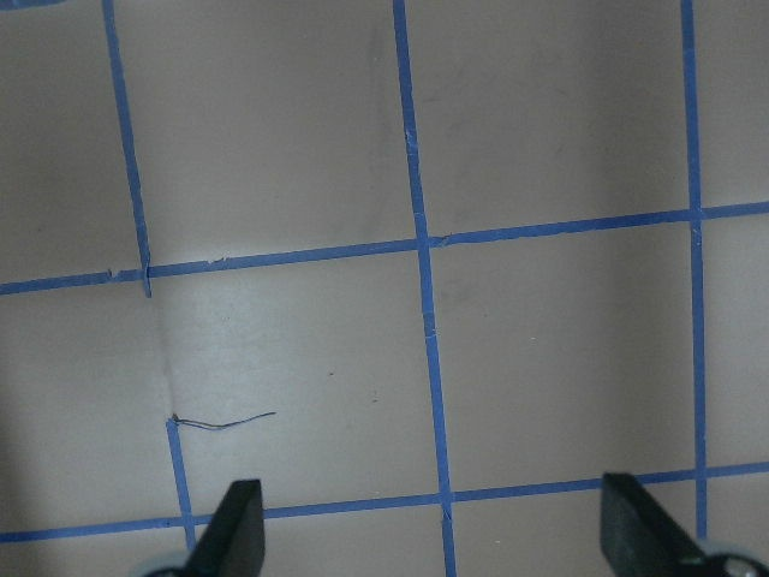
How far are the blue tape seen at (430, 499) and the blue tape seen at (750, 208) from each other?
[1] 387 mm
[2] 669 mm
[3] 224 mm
[1]
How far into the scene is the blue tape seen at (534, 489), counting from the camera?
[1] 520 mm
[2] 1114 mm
[1]
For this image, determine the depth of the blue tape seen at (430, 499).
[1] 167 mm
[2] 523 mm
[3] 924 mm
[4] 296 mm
[2]
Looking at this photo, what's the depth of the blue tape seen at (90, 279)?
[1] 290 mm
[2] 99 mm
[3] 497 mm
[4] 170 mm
[3]
